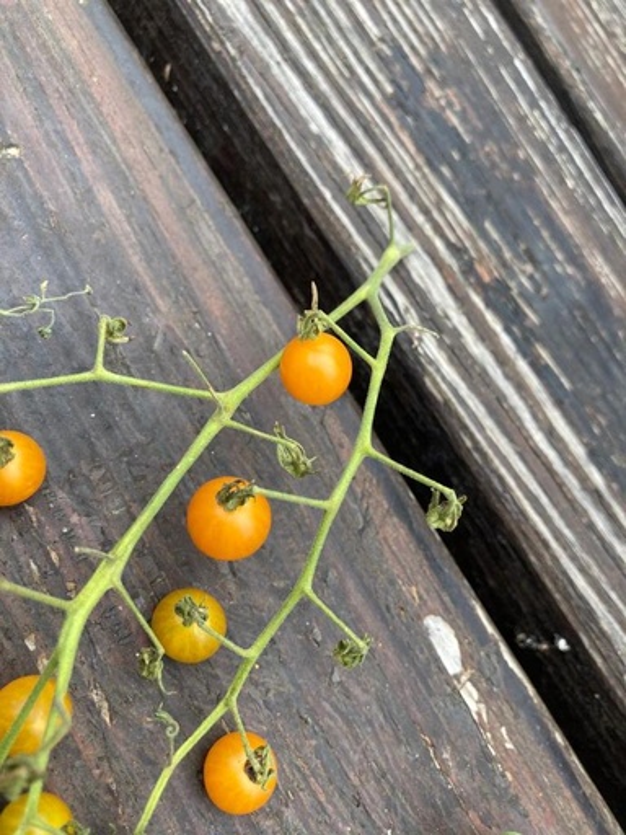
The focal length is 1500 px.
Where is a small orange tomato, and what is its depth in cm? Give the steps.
Location: (238, 773)
Edges: (237, 731), (238, 814)
Size in pixels = sqrt((238 - 237)^2 + (814 - 731)^2) = 83 px
True size ≈ 1.6 cm
Depth = focal length * true size / size in pixels = 1500 * 1.6 / 83 = 28.9 cm
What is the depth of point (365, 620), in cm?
31.5
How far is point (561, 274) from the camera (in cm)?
32.7
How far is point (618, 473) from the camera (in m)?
0.33
